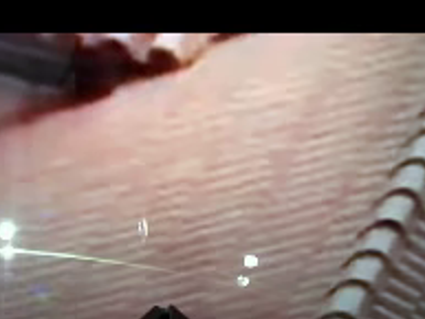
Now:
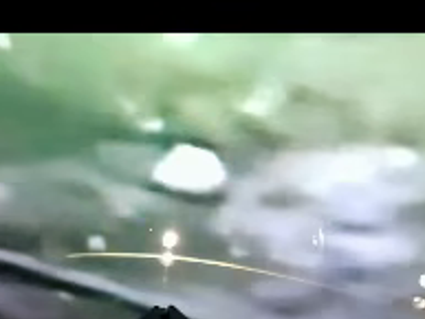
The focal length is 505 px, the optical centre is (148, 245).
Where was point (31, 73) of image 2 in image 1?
out of view
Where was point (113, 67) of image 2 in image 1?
out of view
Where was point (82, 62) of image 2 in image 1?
out of view
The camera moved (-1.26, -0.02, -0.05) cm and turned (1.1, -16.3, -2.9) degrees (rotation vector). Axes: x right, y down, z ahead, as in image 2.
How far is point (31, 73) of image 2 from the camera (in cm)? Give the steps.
Match in image 1: out of view, so can't triangulate
Estimated depth ≈ 22.4 cm
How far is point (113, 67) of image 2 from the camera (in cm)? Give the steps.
Match in image 1: out of view, so can't triangulate
Estimated depth ≈ 21.5 cm
